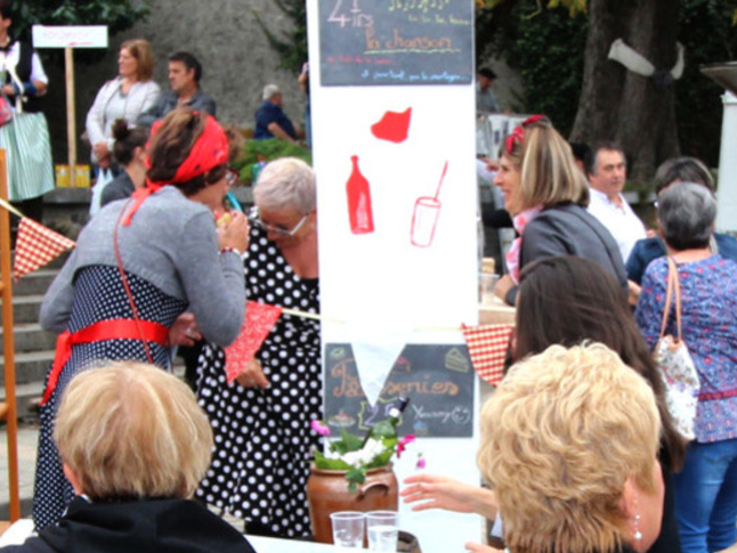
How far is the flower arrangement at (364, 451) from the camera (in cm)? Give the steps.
Opposite edges: (318, 436), (416, 436)
True size ≈ 25.7 cm
Size in the image = 416 - 318 = 98 px
Focal length ≈ 1420 px
Distance = focal length * true size / size in the image = 1420 * 25.7 / 98 = 372.4 cm
